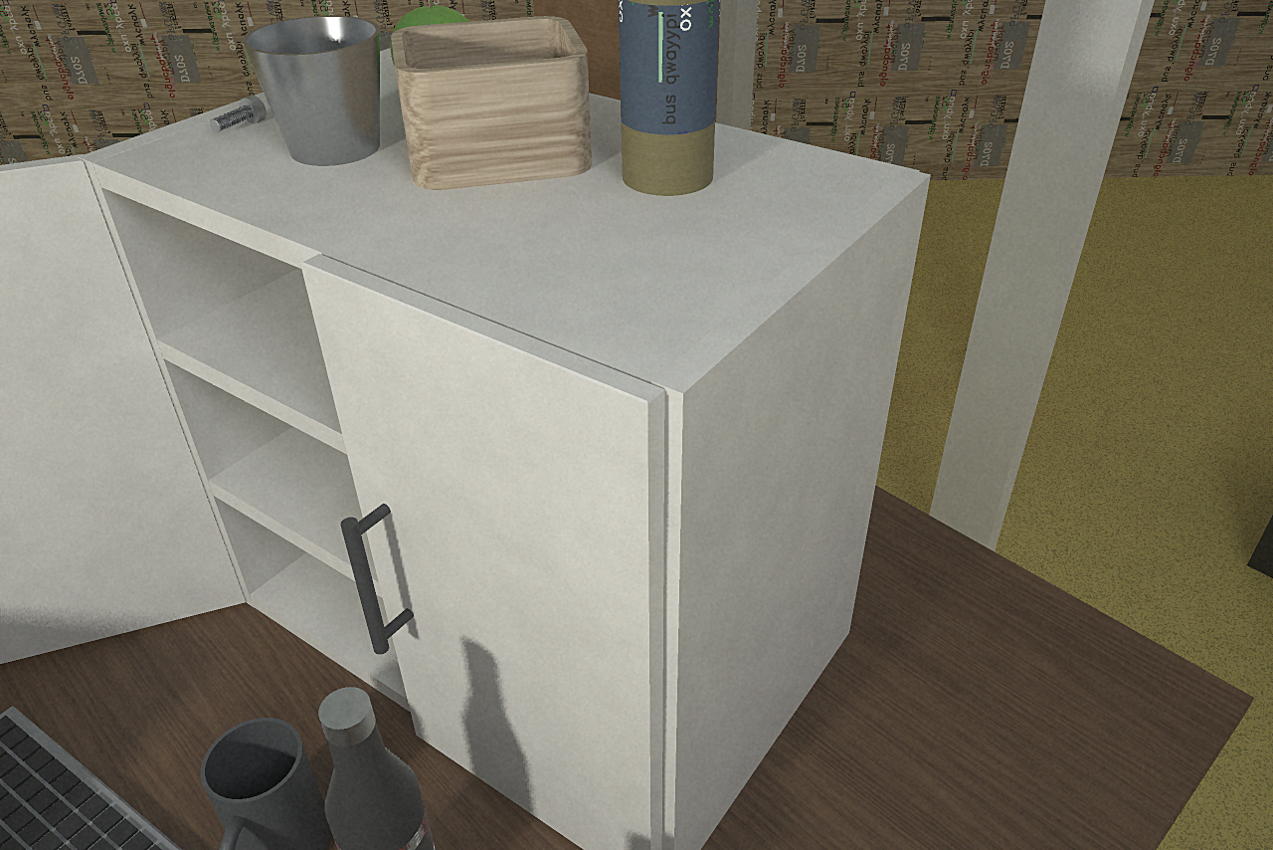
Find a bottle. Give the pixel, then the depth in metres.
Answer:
(369, 781), 0.607 metres

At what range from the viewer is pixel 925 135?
10.177 feet

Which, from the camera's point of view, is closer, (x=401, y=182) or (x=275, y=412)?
(x=401, y=182)

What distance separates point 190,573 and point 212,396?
0.628ft

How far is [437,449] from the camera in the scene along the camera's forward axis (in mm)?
580

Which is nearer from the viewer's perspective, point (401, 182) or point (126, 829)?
point (401, 182)

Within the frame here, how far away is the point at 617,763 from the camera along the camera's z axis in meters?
0.650

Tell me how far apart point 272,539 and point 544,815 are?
38.3cm

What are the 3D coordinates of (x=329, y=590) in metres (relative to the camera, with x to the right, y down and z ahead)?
(-0.295, 0.159, 0.948)

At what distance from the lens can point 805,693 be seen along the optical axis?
2.822ft

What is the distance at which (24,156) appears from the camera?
3.110m

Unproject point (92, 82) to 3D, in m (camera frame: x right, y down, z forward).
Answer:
(-1.634, -1.030, 2.971)

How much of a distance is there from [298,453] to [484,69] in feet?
1.407

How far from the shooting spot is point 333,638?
90.1 cm

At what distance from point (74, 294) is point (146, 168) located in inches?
5.13

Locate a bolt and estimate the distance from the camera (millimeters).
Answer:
(246,112), 726 millimeters

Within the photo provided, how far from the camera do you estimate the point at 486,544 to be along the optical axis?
23.76 inches

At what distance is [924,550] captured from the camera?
100.6cm
